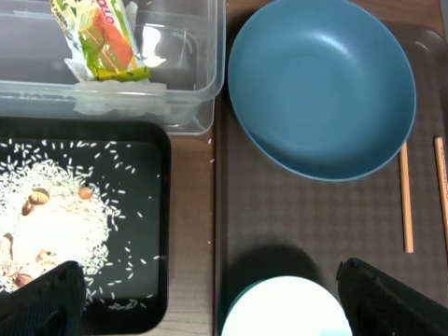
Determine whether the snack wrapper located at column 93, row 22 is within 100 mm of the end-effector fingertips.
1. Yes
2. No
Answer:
2
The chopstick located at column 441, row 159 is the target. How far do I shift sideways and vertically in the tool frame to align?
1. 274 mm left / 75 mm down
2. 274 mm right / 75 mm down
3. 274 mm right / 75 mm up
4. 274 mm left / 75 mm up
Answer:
2
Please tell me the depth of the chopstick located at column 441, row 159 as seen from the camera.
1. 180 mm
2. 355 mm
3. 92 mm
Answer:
2
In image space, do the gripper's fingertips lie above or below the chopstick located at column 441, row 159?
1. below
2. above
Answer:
1
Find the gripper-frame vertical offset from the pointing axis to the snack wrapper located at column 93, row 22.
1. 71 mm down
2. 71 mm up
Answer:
2
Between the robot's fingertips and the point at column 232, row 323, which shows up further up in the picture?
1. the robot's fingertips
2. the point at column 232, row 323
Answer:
1
